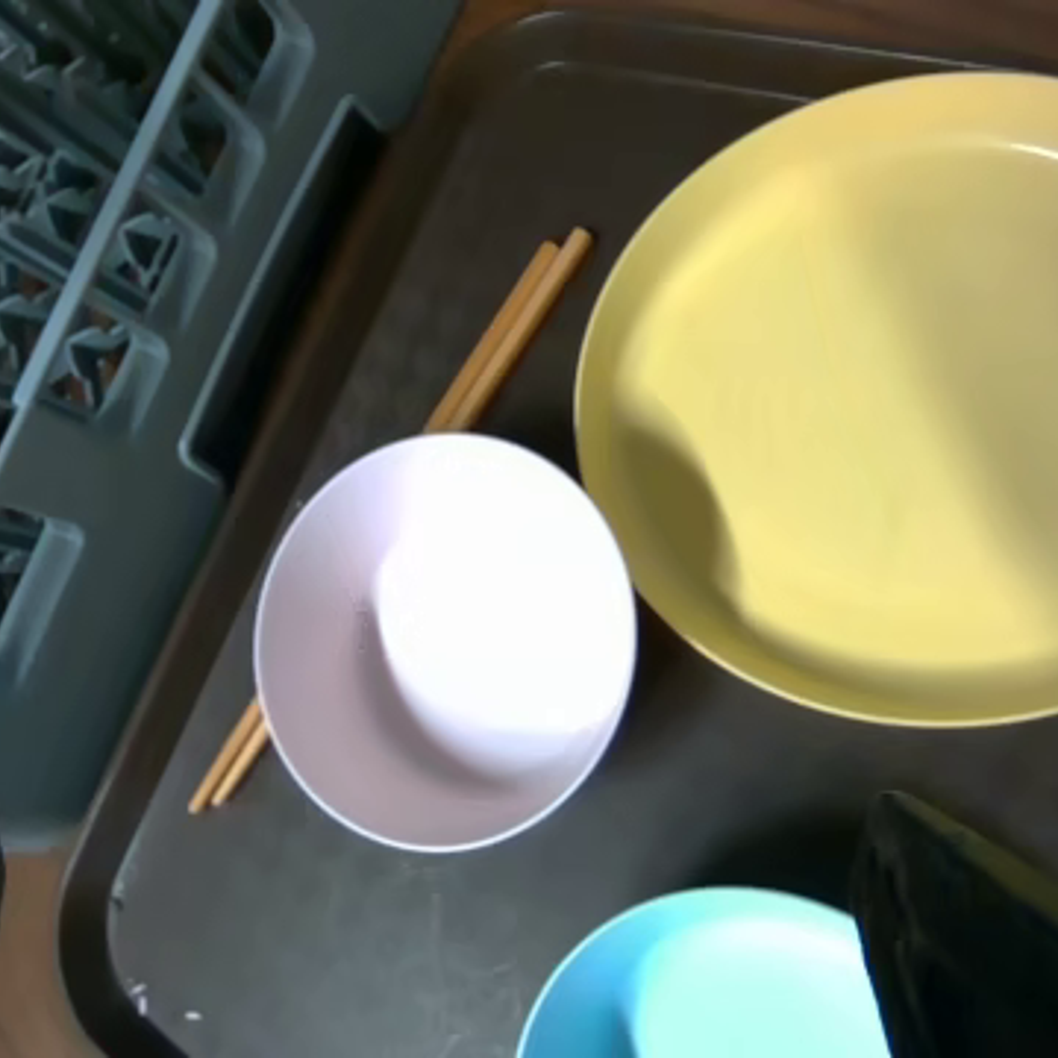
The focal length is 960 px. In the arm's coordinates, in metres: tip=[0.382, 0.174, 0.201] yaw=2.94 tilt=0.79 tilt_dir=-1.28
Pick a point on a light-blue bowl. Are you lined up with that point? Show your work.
Light-blue bowl: at (718, 985)
Where the gripper would land if lowered vertically: (721, 807)
Error right in the picture ~ -0.004 m
Error up in the picture ~ -0.048 m
Picture right, in the arm's axes = (cos(yaw), sin(yaw)) = (cos(2.94), sin(2.94)) = (-0.980, 0.200)
Picture up, in the arm's axes = (-sin(yaw), cos(yaw)) = (-0.200, -0.980)
Move = error right * picture right + error up * picture up = -0.004 * (-0.980, 0.200) + (-0.048) * (-0.200, -0.980) = (0.014, 0.046) m
Target = tip + move = (0.382, 0.174) + (0.014, 0.046) = (0.396, 0.220) m
Distance to move = sqrt(0.014**2 + 0.046**2) = 0.048 m
Lined up (within 0.02 m)? 0.048 >= 0.02, so no
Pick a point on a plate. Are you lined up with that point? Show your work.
Plate: at (968, 383)
Where the gripper would land if lowered vertically: (721, 807)
Error right in the picture ~ 0.076 m
Error up in the picture ~ 0.118 m
Picture right, in the arm's axes = (cos(yaw), sin(yaw)) = (cos(2.94), sin(2.94)) = (-0.980, 0.200)
Picture up, in the arm's axes = (-sin(yaw), cos(yaw)) = (-0.200, -0.980)
Move = error right * picture right + error up * picture up = 0.076 * (-0.980, 0.200) + 0.118 * (-0.200, -0.980) = (-0.098, -0.100) m
Target = tip + move = (0.382, 0.174) + (-0.098, -0.100) = (0.284, 0.074) m
Distance to move = sqrt((-0.098)**2 + (-0.100)**2) = 0.140 m
Lined up (within 0.02 m)? 0.140 >= 0.02, so no
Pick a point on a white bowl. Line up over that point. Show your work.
White bowl: at (448, 636)
Where the gripper would land if lowered vertically: (721, 807)
Error right in the picture ~ -0.086 m
Error up in the picture ~ 0.054 m
Picture right, in the arm's axes = (cos(yaw), sin(yaw)) = (cos(2.94), sin(2.94)) = (-0.980, 0.200)
Picture up, in the arm's axes = (-sin(yaw), cos(yaw)) = (-0.200, -0.980)
Move = error right * picture right + error up * picture up = -0.086 * (-0.980, 0.200) + 0.054 * (-0.200, -0.980) = (0.073, -0.070) m
Target = tip + move = (0.382, 0.174) + (0.073, -0.070) = (0.455, 0.104) m
Distance to move = sqrt(0.073**2 + (-0.070)**2) = 0.101 m
Lined up already (within 0.02 m)? 0.101 >= 0.02, so no
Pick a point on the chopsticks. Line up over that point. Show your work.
Chopsticks: at (495, 336)
Where the gripper would land if lowered vertically: (721, 807)
Error right in the picture ~ -0.066 m
Error up in the picture ~ 0.157 m
Picture right, in the arm's axes = (cos(yaw), sin(yaw)) = (cos(2.94), sin(2.94)) = (-0.980, 0.200)
Picture up, in the arm's axes = (-sin(yaw), cos(yaw)) = (-0.200, -0.980)
Move = error right * picture right + error up * picture up = -0.066 * (-0.980, 0.200) + 0.157 * (-0.200, -0.980) = (0.033, -0.167) m
Target = tip + move = (0.382, 0.174) + (0.033, -0.167) = (0.415, 0.007) m
Distance to move = sqrt(0.033**2 + (-0.167)**2) = 0.170 m
Lined up already (within 0.02 m)? 0.170 >= 0.02, so no
